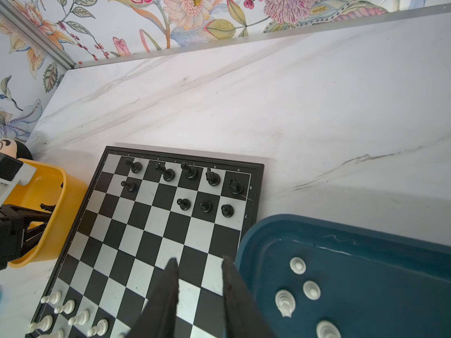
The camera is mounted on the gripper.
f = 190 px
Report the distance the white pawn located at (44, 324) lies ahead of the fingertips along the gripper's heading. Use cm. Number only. 9.0
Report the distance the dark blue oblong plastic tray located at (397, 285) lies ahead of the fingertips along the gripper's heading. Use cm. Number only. 4.8
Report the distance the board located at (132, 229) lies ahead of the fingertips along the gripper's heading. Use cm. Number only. 15.9
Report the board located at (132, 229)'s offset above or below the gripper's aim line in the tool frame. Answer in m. down: 0.137
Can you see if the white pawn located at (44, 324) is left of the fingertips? yes
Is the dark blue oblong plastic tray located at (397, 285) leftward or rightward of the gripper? right
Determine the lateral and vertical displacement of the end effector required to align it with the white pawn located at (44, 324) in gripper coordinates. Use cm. left: 22.8, then down: 24.8
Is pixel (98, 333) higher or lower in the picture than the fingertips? lower
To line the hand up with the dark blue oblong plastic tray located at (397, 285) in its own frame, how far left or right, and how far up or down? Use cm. right: 19.3, then down: 9.5
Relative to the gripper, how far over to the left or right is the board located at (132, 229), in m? left: 0.099
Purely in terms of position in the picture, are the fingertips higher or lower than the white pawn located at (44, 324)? higher
